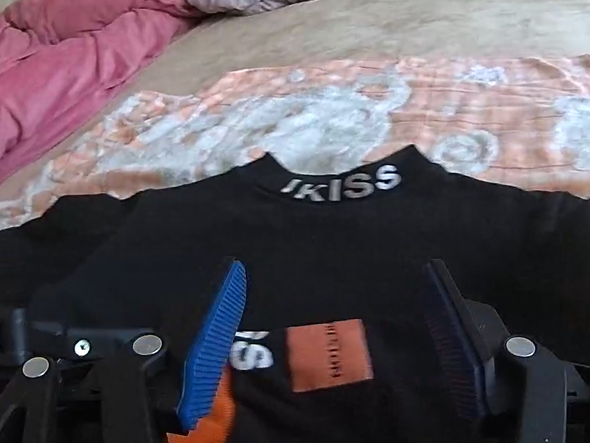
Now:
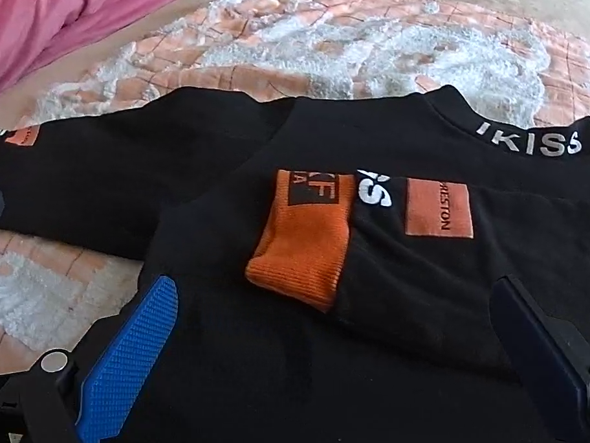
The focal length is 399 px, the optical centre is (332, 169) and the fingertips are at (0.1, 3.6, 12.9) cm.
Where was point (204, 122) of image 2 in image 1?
[71, 223]
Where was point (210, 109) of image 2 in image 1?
[76, 212]
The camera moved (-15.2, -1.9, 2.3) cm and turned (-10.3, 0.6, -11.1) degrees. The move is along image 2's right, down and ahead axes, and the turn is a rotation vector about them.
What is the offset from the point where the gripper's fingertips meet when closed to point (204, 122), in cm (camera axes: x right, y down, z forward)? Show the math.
Same point in image 1: (71, 223)
Lens distortion: too large to triangulate
Depth by eye ≈ 29.0 cm
Right of the camera ≈ -9.8 cm
Down from the camera ≈ -3.6 cm
Offset = (right, down, depth) − fingertips = (-9.8, -3.6, 29.0) − (0.1, 3.6, 12.9) = (-9.9, -7.2, 16.1) cm
Would the fingertips close on that exact spot? no
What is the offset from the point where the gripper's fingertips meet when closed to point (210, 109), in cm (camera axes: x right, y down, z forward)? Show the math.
Same point in image 1: (76, 212)
Lens distortion: too large to triangulate
Depth by eye ≈ 29.7 cm
Right of the camera ≈ -9.5 cm
Down from the camera ≈ -4.6 cm
Offset = (right, down, depth) − fingertips = (-9.5, -4.6, 29.7) − (0.1, 3.6, 12.9) = (-9.6, -8.2, 16.8) cm
Would the fingertips close on that exact spot? no
